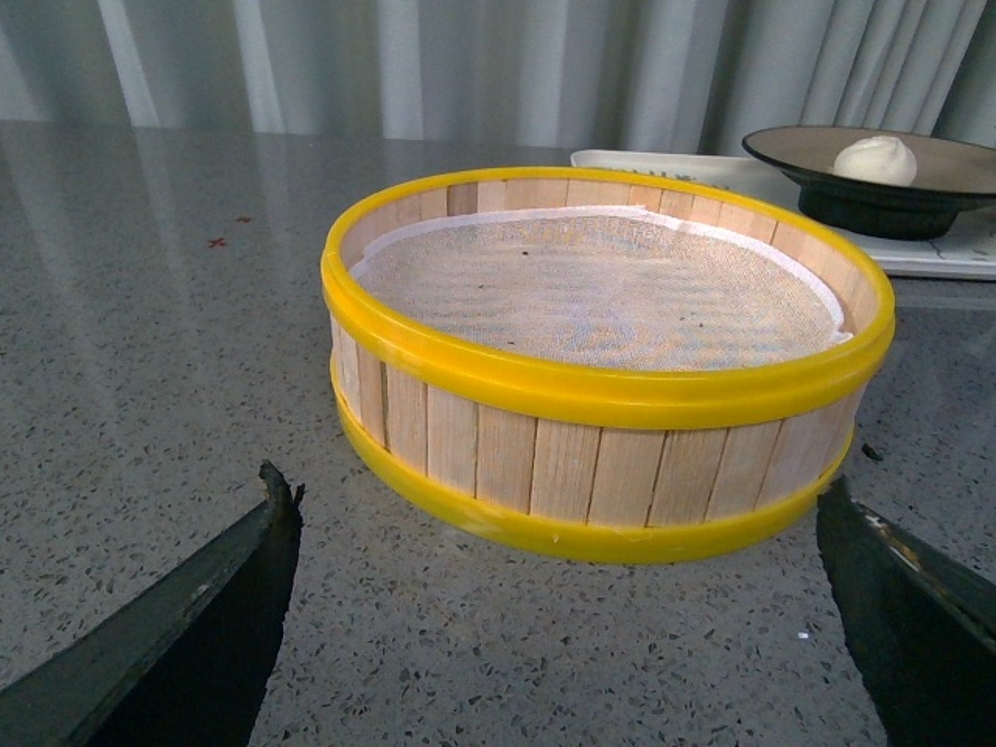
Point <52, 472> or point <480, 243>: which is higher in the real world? point <480, 243>
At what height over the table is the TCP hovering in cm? about 7.7 centimetres
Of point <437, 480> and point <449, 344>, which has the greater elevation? point <449, 344>
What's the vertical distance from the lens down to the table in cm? about 14.9 centimetres
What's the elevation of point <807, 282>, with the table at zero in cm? about 4.6 centimetres
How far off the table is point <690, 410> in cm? about 5.9 centimetres
